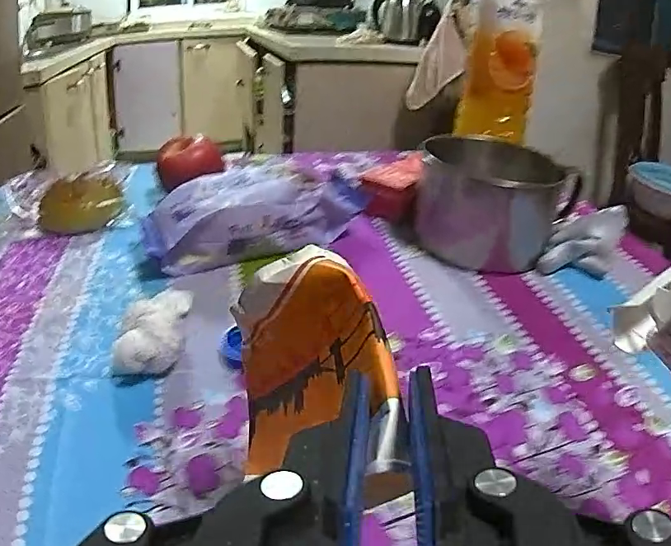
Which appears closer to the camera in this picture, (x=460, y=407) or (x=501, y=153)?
(x=460, y=407)

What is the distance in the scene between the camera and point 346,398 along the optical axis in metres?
0.108

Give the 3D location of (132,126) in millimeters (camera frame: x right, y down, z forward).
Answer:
(-1228, -857, 2758)

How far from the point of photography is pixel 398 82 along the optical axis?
1582 mm

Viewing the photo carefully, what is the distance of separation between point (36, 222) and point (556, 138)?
1.572 metres

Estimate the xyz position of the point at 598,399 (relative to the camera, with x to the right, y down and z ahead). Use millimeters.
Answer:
(173, 86, 296)

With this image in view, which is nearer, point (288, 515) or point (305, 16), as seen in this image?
point (288, 515)

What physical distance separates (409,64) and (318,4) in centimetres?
73.7

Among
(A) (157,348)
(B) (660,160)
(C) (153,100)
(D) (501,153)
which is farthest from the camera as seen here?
(C) (153,100)

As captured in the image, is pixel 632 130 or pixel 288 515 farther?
pixel 632 130

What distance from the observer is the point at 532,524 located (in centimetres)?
6.3

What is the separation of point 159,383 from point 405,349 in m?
0.165

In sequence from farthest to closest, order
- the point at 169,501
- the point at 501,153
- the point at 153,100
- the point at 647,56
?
the point at 153,100, the point at 647,56, the point at 501,153, the point at 169,501

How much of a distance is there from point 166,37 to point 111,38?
326 mm

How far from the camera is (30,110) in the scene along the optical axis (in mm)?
1319

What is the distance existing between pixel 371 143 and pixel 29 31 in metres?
2.153

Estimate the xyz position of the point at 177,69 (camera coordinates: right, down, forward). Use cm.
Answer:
(-94.0, -116.5, 267.3)

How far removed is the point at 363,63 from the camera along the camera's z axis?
1.535 metres

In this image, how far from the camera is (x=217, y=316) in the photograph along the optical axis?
36.5 cm

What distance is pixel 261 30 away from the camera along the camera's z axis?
2.323m

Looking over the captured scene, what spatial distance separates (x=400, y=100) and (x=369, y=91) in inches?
4.42

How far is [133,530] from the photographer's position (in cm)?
6.5

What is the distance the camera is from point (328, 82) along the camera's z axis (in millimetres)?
1548
